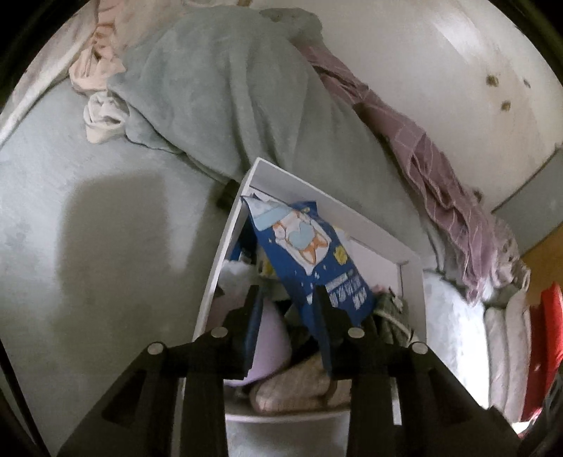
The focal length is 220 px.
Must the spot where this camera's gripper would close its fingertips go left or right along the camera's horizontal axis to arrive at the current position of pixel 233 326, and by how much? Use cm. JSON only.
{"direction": "left", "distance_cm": 2.3}

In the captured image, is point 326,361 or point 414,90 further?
point 414,90

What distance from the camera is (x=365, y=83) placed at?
736mm

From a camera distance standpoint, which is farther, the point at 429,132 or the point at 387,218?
the point at 429,132

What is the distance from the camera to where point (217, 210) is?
7.95 inches

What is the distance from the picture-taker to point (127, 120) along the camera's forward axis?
16.1 cm

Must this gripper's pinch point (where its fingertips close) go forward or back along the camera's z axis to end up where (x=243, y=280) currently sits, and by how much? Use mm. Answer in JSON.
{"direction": "forward", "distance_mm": 21}

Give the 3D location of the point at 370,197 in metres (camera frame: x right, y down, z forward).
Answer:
(0.095, -0.043, 0.226)

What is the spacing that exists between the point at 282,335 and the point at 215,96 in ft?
0.672

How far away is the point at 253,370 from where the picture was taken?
11.1cm

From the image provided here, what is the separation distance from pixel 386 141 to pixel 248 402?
11.36 inches

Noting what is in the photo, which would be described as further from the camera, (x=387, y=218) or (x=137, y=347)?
(x=387, y=218)

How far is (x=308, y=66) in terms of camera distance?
0.639ft

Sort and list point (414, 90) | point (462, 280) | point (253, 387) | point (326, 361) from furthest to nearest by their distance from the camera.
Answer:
point (414, 90), point (462, 280), point (253, 387), point (326, 361)

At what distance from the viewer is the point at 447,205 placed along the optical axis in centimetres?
24.9

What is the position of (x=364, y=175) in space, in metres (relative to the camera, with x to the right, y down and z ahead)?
(0.085, -0.065, 0.218)

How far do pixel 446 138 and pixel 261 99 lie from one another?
113.4 centimetres

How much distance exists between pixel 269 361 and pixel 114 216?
16.9 cm

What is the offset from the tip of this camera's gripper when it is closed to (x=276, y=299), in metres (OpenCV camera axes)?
(-0.007, 0.015, 0.033)

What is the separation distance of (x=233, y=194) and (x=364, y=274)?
0.577 ft

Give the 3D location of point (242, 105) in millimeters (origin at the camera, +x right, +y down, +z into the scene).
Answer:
(-39, -117, 165)

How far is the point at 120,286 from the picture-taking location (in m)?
0.122

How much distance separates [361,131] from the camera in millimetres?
217

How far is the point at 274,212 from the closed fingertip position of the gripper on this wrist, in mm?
61

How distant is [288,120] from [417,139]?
0.170 metres

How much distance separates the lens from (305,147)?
20.3 centimetres

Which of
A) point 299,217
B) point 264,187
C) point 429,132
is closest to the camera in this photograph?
point 299,217
